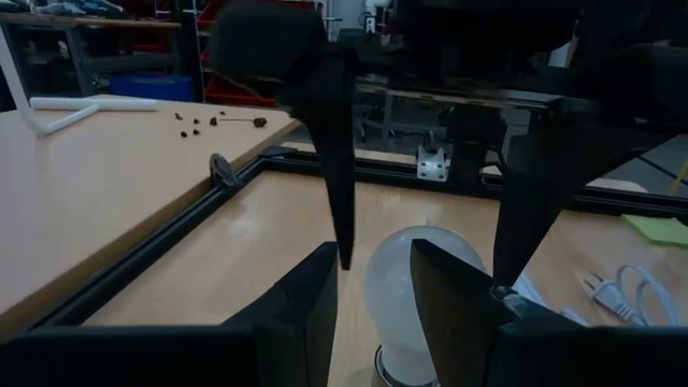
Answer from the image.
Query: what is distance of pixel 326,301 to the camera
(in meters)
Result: 0.076 m
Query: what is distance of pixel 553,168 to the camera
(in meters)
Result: 0.142 m
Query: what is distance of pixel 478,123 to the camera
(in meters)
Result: 0.532 m
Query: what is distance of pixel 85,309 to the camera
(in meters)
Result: 0.310 m
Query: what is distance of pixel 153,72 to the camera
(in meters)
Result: 3.471 m
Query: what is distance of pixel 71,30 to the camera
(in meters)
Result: 2.870 m
